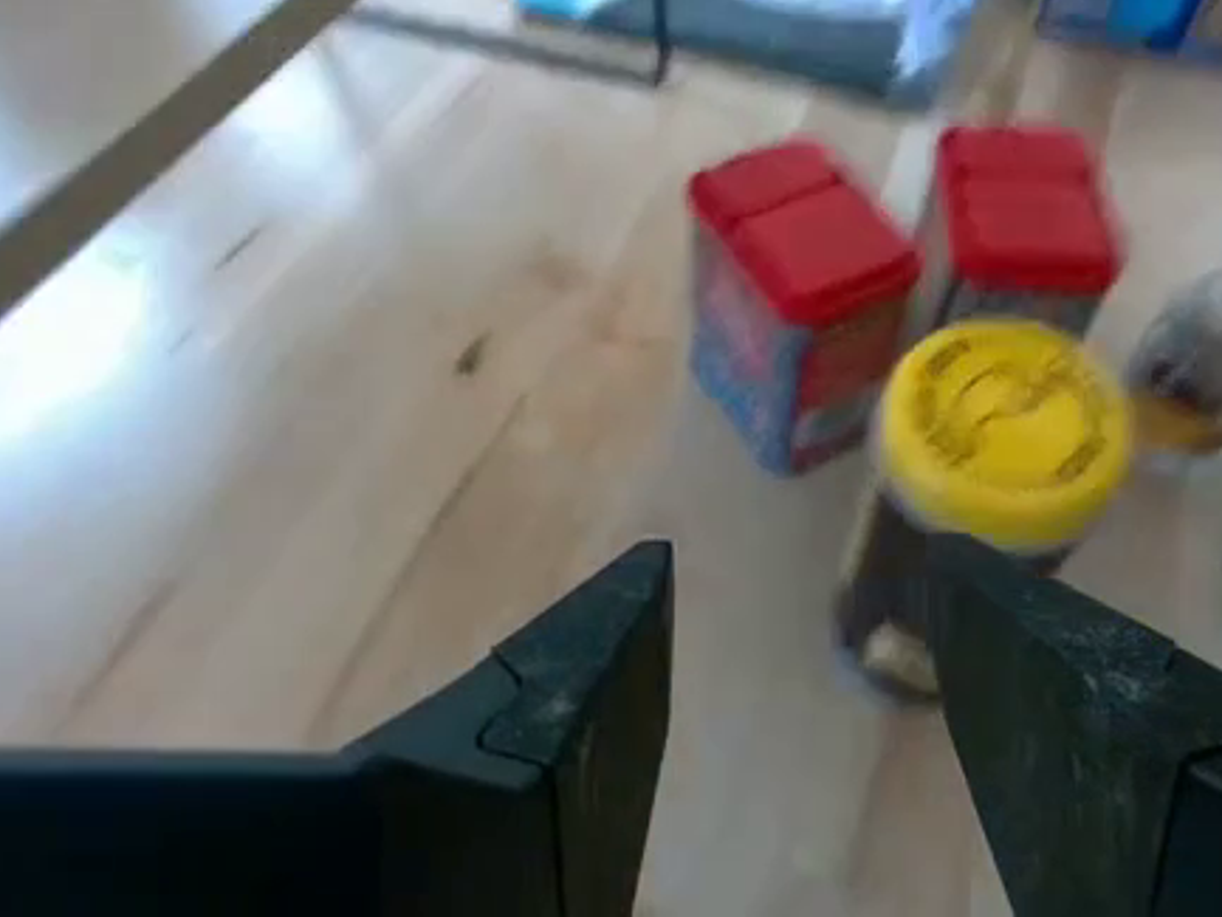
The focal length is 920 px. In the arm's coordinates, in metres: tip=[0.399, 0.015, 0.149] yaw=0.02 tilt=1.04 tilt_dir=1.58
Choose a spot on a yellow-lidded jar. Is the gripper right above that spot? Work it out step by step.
Yellow-lidded jar: at (1003, 421)
Spot straight below the gripper: (738, 882)
Gap right in the picture ~ 0.048 m
Gap up in the picture ~ 0.058 m
Picture right, in the arm's axes = (cos(yaw), sin(yaw)) = (cos(0.02), sin(0.02)) = (1.000, 0.020)
Picture up, in the arm's axes = (-sin(yaw), cos(yaw)) = (-0.020, 1.000)
Move = gap right * picture right + gap up * picture up = 0.048 * (1.000, 0.020) + 0.058 * (-0.020, 1.000) = (0.047, 0.059) m
Goal = tip + move = (0.399, 0.015) + (0.047, 0.059) = (0.446, 0.074) m
Length of the move = sqrt(0.047**2 + 0.059**2) = 0.075 m
Lined up (within 0.02 m)? 0.075 >= 0.02, so no
